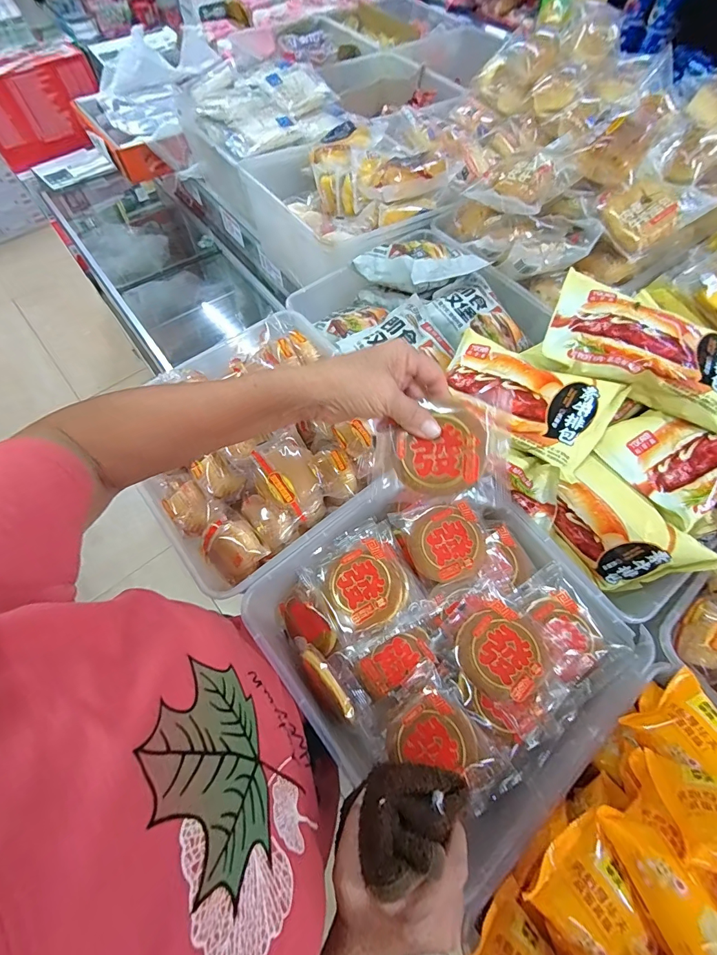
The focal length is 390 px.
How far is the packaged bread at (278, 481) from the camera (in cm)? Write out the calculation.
Opposite edges: (262, 443), (318, 521)
Real size ≈ 9.7 cm
Apparent size = √((318 - 262)² + (521 - 443)²) = 96 px
Depth = focal length × real size / apparent size = 390 × 9.7 / 96 = 39.4 cm
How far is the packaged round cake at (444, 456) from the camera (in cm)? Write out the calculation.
Opposite edges: (375, 449), (507, 449)
Real size ≈ 10.5 cm
Apparent size = 507 - 375 = 132 px
Depth = focal length × real size / apparent size = 390 × 10.5 / 132 = 31.0 cm
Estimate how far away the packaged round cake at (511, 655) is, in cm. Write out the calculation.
Opposite edges: (442, 603), (550, 711)
Real size ≈ 13.6 cm
Apparent size = √((550 - 442)² + (711 - 603)²) = 153 px
Depth = focal length × real size / apparent size = 390 × 13.6 / 153 = 34.7 cm
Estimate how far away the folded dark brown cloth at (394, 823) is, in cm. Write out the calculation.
Opposite edges: (434, 766), (376, 900)
Real size ≈ 8.9 cm
Apparent size = √((434 - 376)² + (900 - 766)²) = 146 px
Depth = focal length × real size / apparent size = 390 × 8.9 / 146 = 23.8 cm
